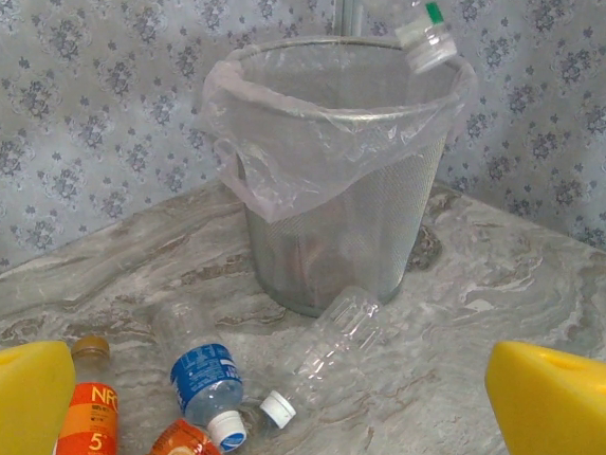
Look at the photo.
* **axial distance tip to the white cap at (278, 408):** 20.4 cm
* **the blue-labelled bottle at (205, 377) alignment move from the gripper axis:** 6.6 cm to the left, then 23.6 cm down
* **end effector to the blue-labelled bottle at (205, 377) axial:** 21.1 cm
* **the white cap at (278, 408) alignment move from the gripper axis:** 0.2 cm to the right, then 26.9 cm down
